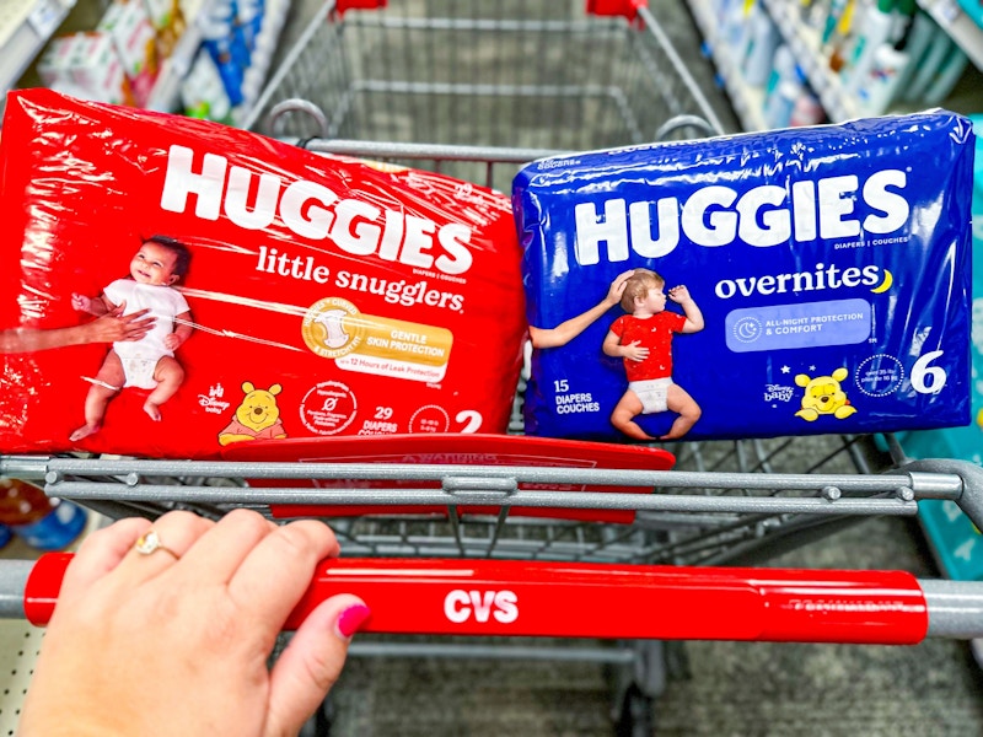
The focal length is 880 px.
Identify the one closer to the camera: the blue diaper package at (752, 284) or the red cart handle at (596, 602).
The red cart handle
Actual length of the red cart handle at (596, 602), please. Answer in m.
Approx. 0.364 m
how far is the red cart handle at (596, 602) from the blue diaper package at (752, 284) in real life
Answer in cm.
Approx. 21.2 cm
